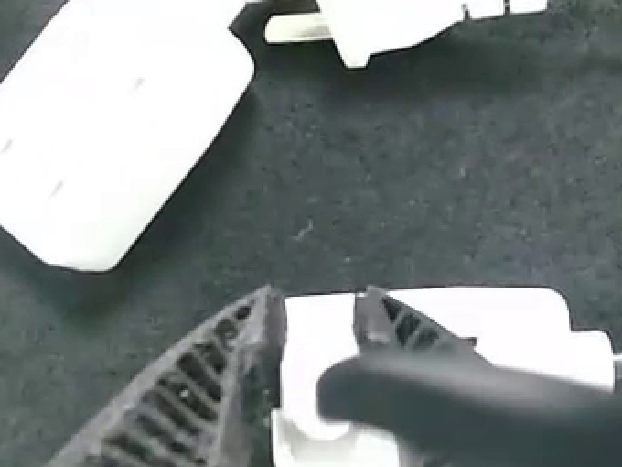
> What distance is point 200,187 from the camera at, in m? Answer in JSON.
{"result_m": 0.154}
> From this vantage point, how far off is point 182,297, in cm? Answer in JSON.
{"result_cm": 15.3}
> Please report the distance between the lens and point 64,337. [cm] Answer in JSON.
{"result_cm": 15.4}
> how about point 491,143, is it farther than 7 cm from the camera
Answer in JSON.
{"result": true}
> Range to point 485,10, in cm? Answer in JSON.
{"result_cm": 14.2}
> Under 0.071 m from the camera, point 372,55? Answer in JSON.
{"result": false}
